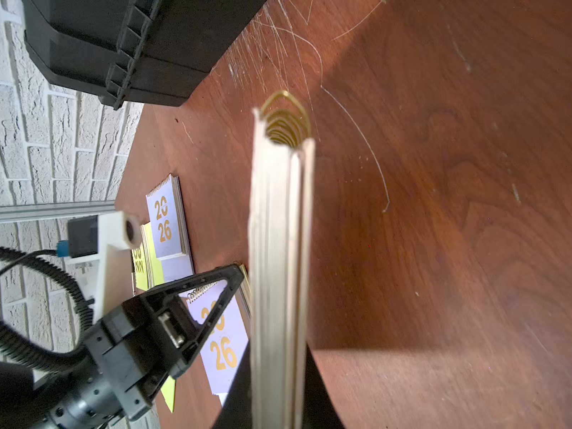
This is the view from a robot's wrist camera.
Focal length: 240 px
Question: How far from the camera would you say the surface at (428, 21) is, in centimetres? No need to be exact.
Answer: Approx. 15 centimeters

Question: distance from camera to the surface at (484, 185), in centimetres? No need to be exact.
Answer: Approx. 14 centimeters

Question: Which sits further from the lens, the surface at (36, 334) or the surface at (208, 323)?
Answer: The surface at (36, 334)

Question: Please estimate how far the surface at (370, 186) lies from the surface at (413, 63). (in centimetres) No need to be exact.
Answer: Approx. 8 centimeters

Question: Which of the two, the surface at (561, 172) or the surface at (413, 63), is further from the camera?
Answer: The surface at (413, 63)

Question: How far off is the surface at (370, 186) from whoever took this picture, in centimetres? No need to be exact.
Answer: Approx. 19 centimeters

Question: How much distance lies between the surface at (428, 21) and the surface at (208, 323), point to point, in centimetres? No need to be exact.
Answer: Approx. 26 centimeters

